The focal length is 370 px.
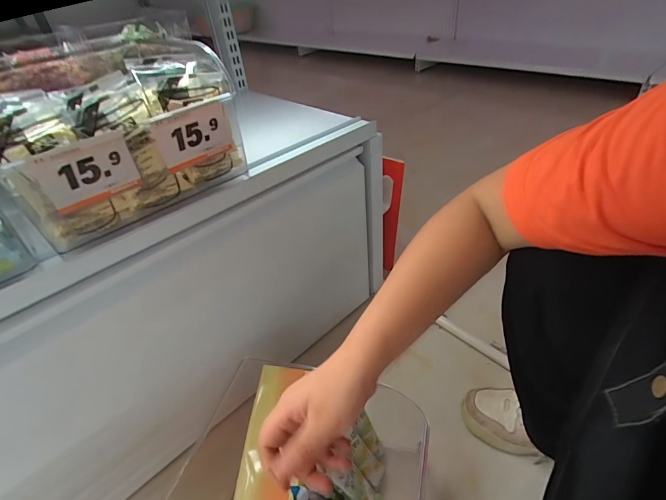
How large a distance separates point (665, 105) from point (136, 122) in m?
0.424

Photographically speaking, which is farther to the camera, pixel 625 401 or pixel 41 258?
pixel 41 258

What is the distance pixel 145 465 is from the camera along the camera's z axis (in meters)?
0.541

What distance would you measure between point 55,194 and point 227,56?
2.072ft

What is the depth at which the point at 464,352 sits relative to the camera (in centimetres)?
68.6

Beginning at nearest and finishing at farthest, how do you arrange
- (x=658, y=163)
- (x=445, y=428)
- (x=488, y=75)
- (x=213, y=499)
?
1. (x=658, y=163)
2. (x=213, y=499)
3. (x=445, y=428)
4. (x=488, y=75)

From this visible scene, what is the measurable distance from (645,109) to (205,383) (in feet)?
1.994

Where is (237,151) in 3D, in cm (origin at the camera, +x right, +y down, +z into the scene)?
(-11.8, -12.1, 45.4)

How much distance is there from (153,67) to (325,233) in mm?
366

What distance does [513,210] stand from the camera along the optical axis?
296 millimetres

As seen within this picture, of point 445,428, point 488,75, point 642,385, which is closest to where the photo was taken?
point 642,385

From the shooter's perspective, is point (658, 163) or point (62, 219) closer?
point (658, 163)

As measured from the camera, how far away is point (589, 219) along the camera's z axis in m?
0.249

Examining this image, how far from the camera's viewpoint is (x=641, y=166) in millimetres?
212

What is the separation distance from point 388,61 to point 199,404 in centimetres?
213.7

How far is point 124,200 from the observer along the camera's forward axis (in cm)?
39.7

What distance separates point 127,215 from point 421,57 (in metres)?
1.826

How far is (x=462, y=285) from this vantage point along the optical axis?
13.63 inches

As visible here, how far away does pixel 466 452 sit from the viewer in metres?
0.575

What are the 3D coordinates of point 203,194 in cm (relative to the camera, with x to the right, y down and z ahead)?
(-15.9, -6.8, 45.0)

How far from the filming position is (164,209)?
42.6cm

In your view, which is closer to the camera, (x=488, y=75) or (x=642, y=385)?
(x=642, y=385)

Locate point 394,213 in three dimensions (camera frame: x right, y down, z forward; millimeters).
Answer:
(127, -75, 762)
